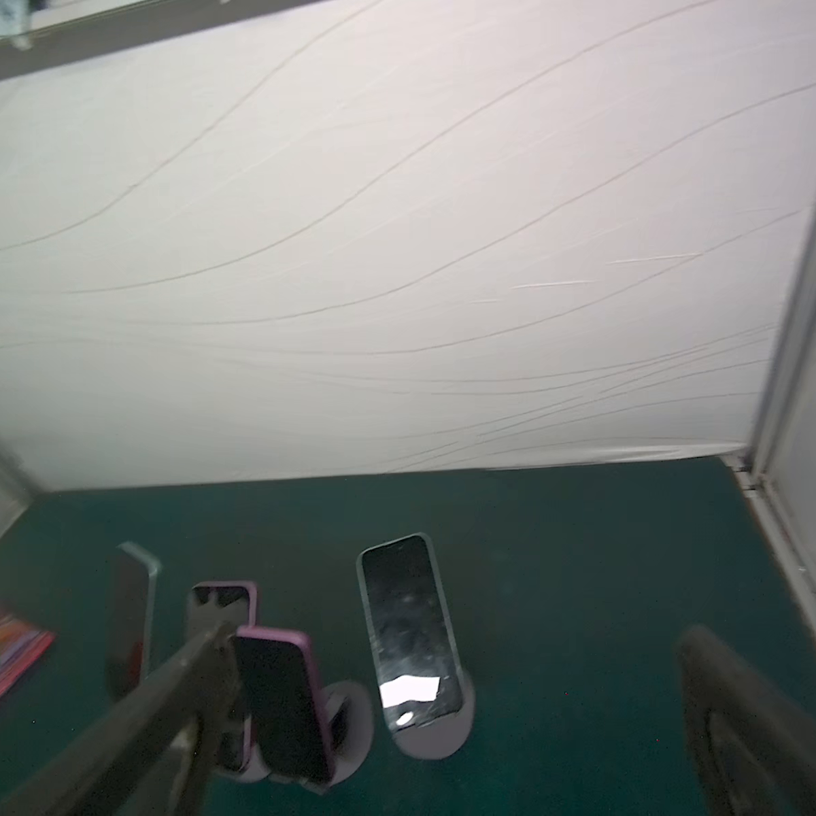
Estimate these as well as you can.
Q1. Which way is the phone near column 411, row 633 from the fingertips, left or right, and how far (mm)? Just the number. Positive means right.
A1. -36

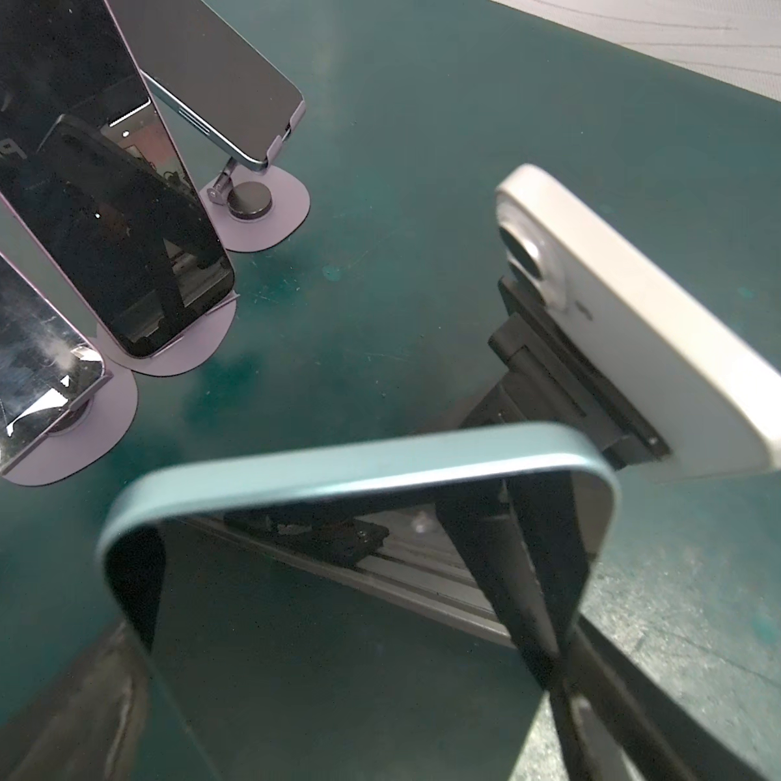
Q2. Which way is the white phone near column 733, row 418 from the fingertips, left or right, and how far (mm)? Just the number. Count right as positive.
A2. 64

